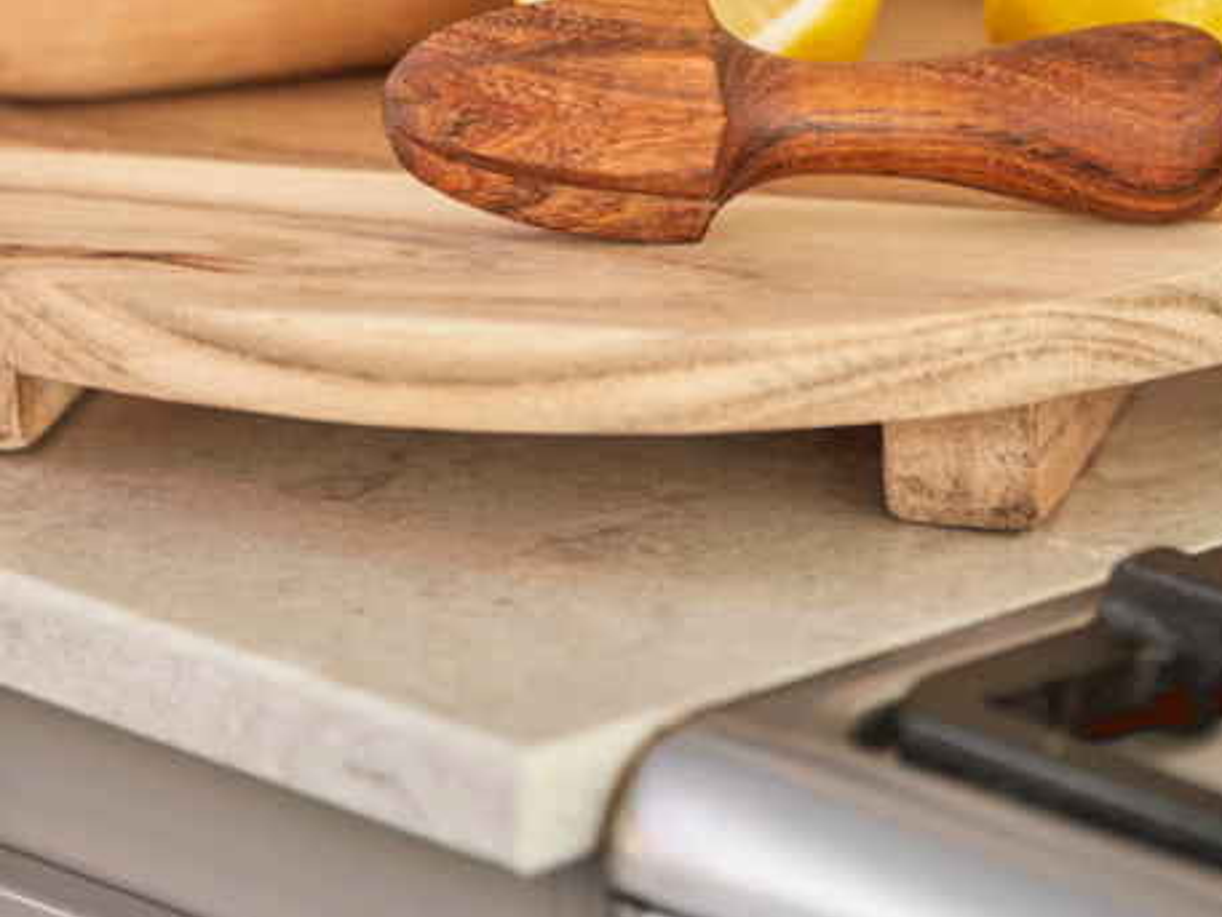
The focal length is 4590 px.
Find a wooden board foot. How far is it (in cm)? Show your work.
Position in the image: (993, 461)
Edges: (886, 490), (1129, 391)
Apparent span = √((1129 − 886)² + (490 − 391)²) = 262 px
True span ≈ 4.4 cm
Distance = focal length × true span / apparent span = 4590 × 4.4 / 262 = 77.1 cm
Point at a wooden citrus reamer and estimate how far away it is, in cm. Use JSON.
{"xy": [779, 118], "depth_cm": 77.1}
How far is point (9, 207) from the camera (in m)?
0.797
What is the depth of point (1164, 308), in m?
0.765
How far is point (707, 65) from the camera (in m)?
0.757
